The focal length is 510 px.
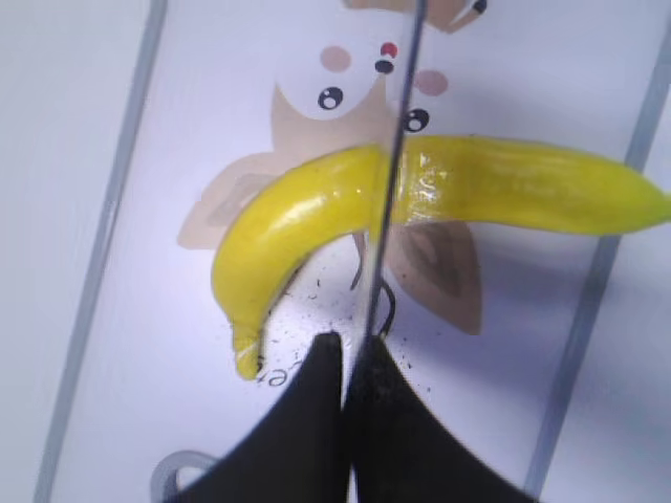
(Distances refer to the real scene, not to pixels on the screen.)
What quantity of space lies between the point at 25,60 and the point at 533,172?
228mm

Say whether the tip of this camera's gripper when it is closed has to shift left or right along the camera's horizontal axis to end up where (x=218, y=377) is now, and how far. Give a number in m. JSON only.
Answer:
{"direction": "left", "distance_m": 0.057}

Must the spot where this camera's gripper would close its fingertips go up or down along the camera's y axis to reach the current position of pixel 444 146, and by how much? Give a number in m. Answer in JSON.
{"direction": "up", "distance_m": 0.066}

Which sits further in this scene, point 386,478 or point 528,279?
point 528,279

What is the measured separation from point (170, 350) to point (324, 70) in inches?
5.66

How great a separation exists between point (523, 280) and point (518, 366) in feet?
0.120

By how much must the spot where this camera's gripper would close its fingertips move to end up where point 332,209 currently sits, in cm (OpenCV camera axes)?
(-0.4, -4.3, 6.9)

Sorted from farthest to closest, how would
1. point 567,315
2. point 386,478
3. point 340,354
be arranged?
point 567,315 → point 340,354 → point 386,478

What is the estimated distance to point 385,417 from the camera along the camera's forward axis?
8.2 cm

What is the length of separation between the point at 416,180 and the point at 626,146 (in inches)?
3.48

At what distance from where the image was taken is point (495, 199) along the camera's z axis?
0.182 metres

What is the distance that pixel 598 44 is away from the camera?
20.4cm

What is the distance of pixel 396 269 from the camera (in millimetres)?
220

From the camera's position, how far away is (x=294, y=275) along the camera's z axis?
227 millimetres

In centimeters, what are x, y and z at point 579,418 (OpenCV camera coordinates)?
(10.2, 7.7, 22.0)

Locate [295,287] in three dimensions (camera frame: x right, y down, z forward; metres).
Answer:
(-0.019, 0.023, 0.228)

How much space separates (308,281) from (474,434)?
0.318 ft

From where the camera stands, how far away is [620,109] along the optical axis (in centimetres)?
20.5

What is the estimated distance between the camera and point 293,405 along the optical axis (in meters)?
0.086

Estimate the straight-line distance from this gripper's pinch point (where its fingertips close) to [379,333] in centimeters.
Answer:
10.6

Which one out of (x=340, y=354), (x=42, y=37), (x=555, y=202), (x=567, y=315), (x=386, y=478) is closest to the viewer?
(x=386, y=478)

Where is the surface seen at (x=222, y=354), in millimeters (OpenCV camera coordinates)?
(-53, 54, 235)

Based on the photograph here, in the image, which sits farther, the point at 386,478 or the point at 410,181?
the point at 410,181

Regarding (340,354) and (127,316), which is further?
(127,316)

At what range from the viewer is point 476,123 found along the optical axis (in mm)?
211

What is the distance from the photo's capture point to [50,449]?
253 millimetres

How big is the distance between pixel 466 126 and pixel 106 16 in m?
0.164
